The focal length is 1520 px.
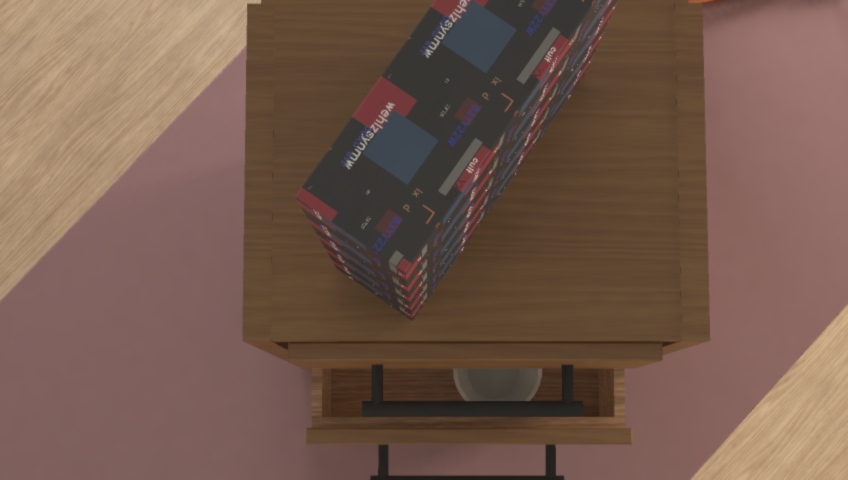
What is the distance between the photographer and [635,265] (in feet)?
3.154

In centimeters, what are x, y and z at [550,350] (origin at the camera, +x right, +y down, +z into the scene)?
(8.1, 7.1, 97.5)

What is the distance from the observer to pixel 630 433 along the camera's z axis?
1.119 metres

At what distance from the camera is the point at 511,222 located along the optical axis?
965 mm

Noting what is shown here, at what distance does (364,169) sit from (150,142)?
162.2 centimetres

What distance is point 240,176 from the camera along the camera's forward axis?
1448 mm

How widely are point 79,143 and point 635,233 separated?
4.691 ft

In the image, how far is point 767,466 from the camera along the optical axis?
217.5 cm

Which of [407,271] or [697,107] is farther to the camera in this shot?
[697,107]

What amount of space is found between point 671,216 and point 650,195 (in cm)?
1.9

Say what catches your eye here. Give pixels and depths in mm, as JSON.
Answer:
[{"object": "box", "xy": [445, 137], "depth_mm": 662}]

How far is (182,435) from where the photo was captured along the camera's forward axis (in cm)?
141.8

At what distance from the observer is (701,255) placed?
3.155ft

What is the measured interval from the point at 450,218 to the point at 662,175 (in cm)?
30.8

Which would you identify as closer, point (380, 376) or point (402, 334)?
point (402, 334)

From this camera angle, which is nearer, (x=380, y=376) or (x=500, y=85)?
(x=500, y=85)

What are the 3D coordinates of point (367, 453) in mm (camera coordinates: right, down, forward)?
(-53, 199, 1416)

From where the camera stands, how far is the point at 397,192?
0.659 meters
